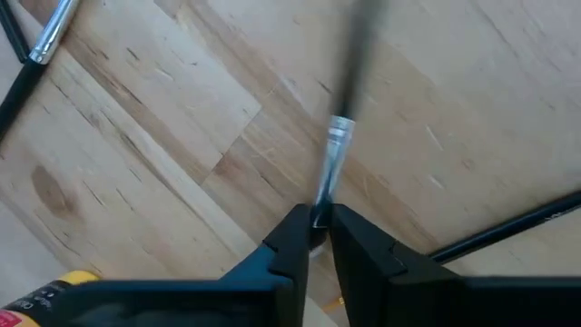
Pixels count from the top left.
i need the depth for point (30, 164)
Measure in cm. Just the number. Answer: 13.4
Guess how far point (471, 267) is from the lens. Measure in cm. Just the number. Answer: 9.4
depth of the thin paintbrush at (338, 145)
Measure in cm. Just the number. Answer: 9.7
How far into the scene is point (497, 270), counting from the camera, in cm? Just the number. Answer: 9.2
